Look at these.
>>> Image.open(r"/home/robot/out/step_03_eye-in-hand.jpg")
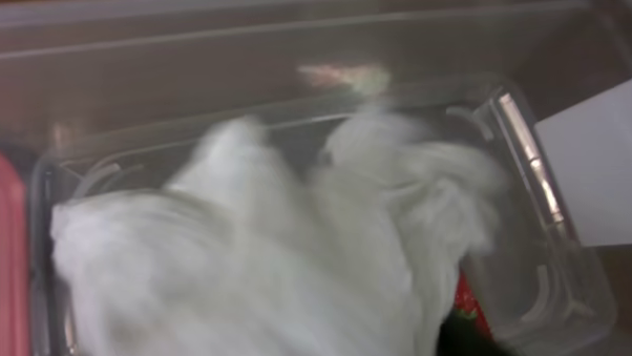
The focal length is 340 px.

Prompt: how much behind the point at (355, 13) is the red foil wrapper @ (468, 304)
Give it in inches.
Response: 2.3

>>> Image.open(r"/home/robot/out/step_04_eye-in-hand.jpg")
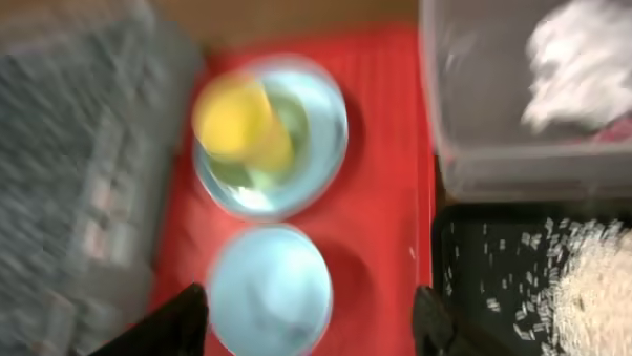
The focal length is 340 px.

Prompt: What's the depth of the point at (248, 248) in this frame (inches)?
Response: 12.9

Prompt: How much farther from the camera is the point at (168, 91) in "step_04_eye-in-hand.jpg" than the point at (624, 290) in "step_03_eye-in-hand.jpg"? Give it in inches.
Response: 8.1

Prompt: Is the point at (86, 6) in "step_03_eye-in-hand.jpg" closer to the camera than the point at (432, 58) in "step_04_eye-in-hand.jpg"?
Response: yes

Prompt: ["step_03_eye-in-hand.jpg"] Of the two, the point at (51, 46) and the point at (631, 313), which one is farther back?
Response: point at (631, 313)

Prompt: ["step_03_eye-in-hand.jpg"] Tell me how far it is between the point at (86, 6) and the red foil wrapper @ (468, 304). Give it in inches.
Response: 9.4

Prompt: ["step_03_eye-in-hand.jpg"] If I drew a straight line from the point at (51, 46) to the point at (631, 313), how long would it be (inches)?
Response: 12.8

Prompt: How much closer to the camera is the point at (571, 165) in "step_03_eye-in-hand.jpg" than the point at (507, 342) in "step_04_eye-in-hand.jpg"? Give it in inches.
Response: 2.5

